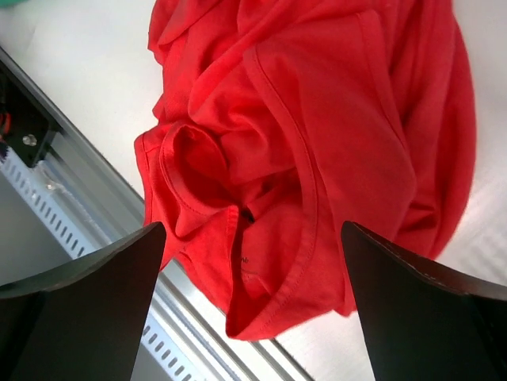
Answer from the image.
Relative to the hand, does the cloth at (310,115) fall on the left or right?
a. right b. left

a

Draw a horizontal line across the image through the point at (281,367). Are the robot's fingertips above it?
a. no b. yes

b

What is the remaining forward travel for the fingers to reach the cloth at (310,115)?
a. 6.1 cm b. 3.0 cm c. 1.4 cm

a

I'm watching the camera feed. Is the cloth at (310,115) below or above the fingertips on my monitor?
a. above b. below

a

